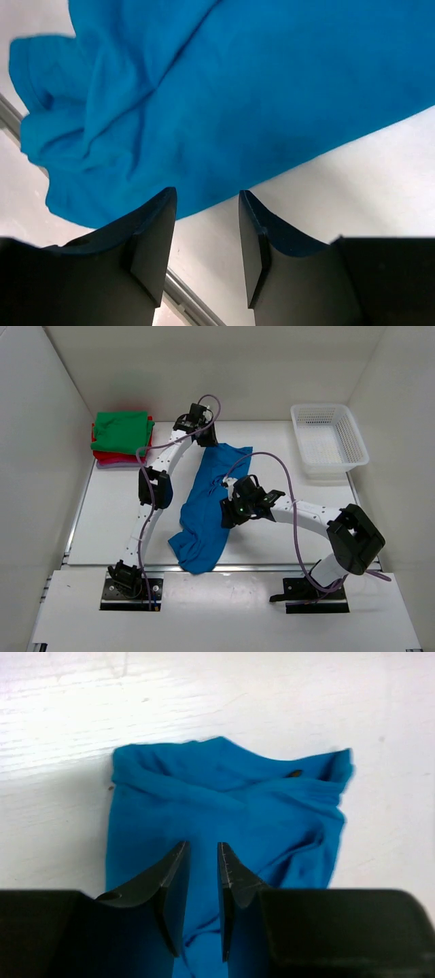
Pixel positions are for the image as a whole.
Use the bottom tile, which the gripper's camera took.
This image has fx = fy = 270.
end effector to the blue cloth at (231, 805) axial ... 0.053 metres
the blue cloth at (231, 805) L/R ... Right
